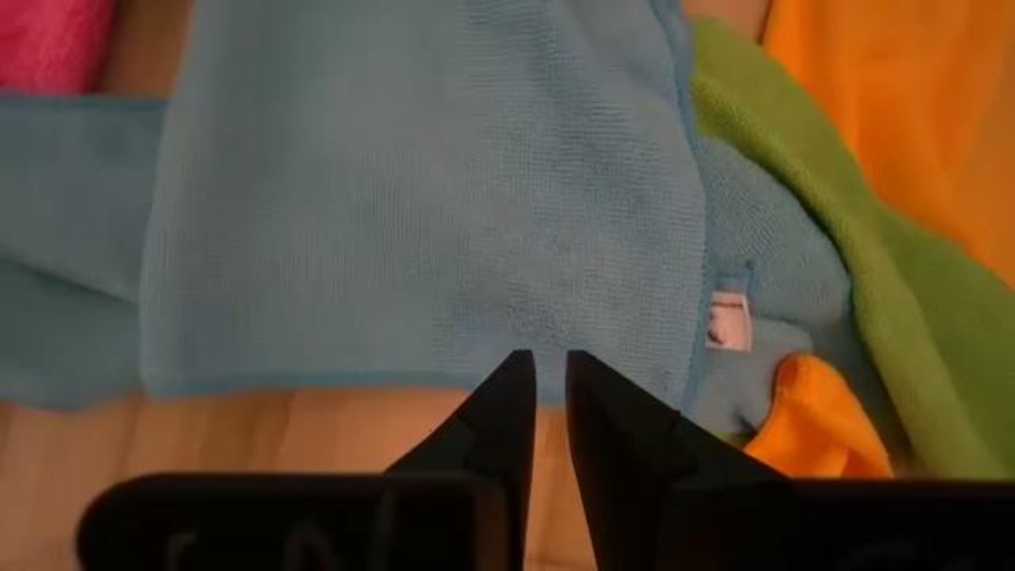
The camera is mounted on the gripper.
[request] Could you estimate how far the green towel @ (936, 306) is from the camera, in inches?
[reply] Estimated at 10.0 inches.
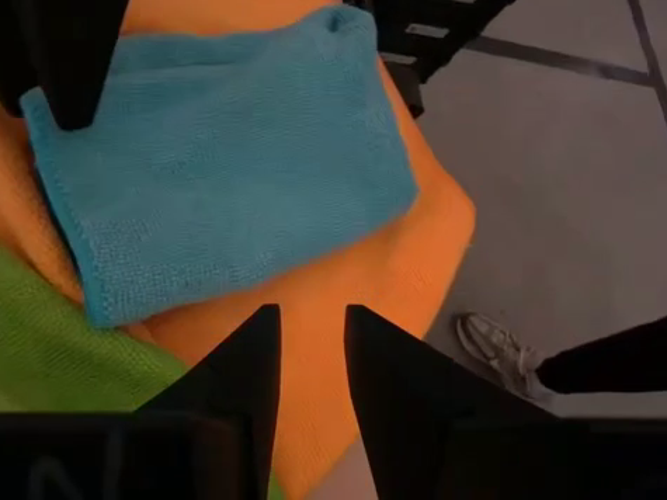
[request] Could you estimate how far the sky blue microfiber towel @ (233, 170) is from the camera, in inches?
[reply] Estimated at 7.5 inches.
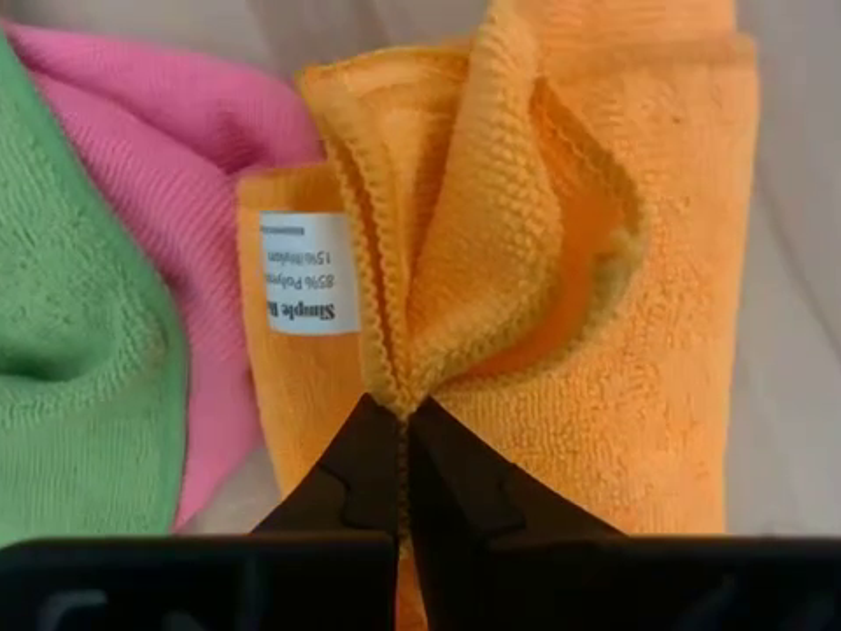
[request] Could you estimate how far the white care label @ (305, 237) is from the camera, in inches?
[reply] Estimated at 4.1 inches.
